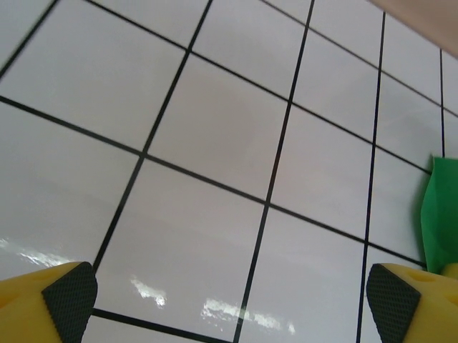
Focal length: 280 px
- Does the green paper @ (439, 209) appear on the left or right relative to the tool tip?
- Right
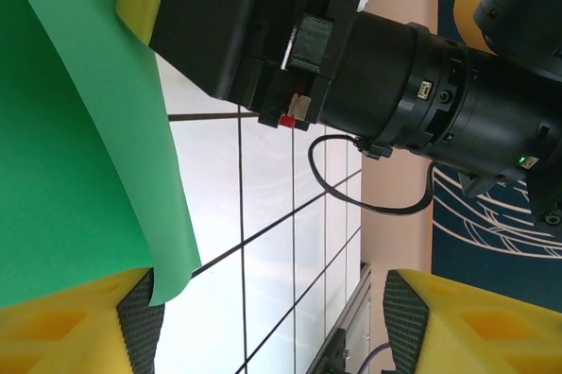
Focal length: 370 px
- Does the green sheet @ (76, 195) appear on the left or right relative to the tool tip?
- Left
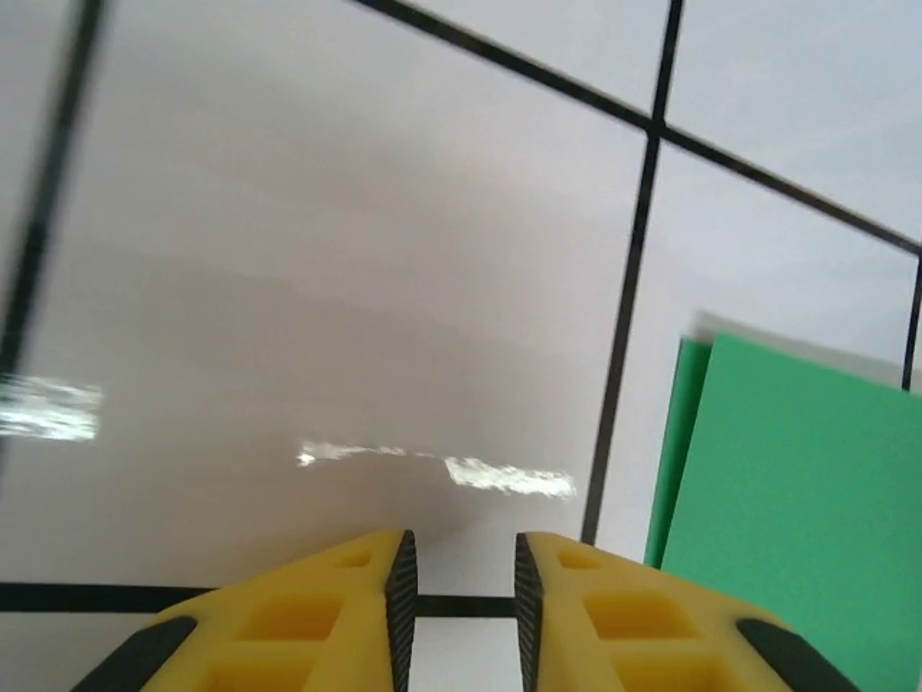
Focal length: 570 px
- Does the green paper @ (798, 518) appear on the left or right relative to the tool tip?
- Right
